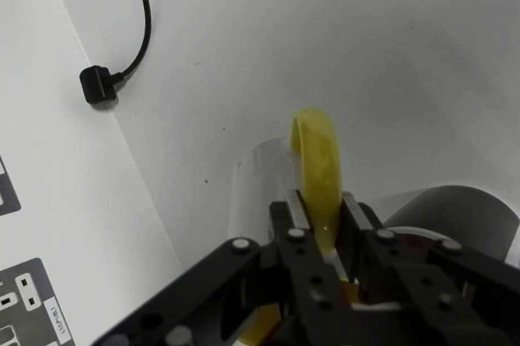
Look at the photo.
### If the image were flipped left-to-right, on which side of the black plug at pixel (97, 79) would the yellow handle at pixel (314, 144) be, right or left?
a) right b) left
b

### If the camera image were flipped horizontally, on which side of the black plug at pixel (97, 79) would the yellow handle at pixel (314, 144) appear, left or right?
a) right b) left
b

### If y coordinates were measured upward from the bottom edge of the photo, which of the yellow handle at pixel (314, 144) or the black plug at pixel (97, 79) would have the smaller y?
a) the black plug b) the yellow handle
b

### With only the camera's flash as light, would the yellow handle at pixel (314, 144) receive less flash light than the black plug at pixel (97, 79)?
a) no b) yes
a

### Would it be accurate to say the black plug at pixel (97, 79) is farther from the camera than the yellow handle at pixel (314, 144)?
a) yes b) no
a

